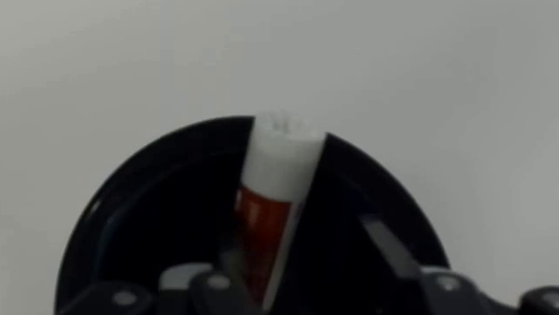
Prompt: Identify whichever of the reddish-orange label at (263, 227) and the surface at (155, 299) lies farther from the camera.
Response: The reddish-orange label at (263, 227).

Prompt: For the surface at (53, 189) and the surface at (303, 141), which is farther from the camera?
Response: The surface at (53, 189).

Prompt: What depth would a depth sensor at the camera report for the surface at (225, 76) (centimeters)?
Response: 28.6 cm.

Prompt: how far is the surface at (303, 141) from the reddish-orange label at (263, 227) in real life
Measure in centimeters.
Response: 2.6 cm.

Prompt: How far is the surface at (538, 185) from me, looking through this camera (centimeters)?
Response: 30.8 cm.

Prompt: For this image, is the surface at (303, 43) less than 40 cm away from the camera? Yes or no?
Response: Yes.

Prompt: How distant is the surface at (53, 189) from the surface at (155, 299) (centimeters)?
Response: 14.2 cm.

